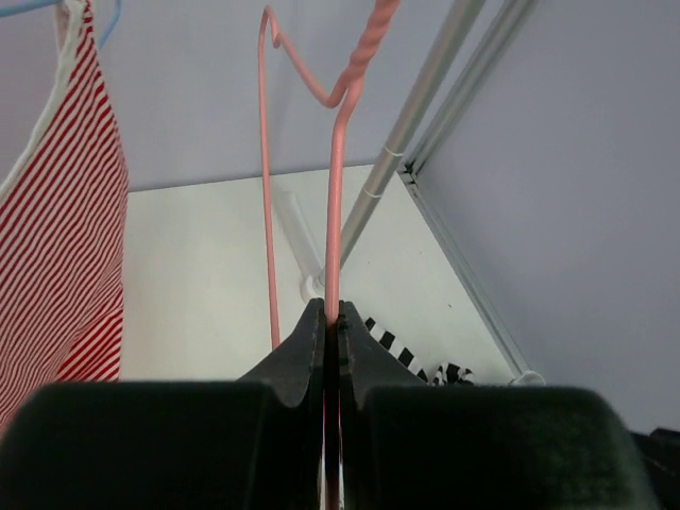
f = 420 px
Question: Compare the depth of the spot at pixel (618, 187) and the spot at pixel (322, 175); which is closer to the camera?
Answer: spot at pixel (618, 187)

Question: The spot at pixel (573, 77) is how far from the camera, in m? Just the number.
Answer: 0.590

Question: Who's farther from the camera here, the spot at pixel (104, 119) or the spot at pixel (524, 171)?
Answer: spot at pixel (524, 171)

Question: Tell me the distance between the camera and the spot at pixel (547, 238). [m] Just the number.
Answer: 0.679

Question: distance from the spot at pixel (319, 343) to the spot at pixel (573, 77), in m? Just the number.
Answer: 0.658

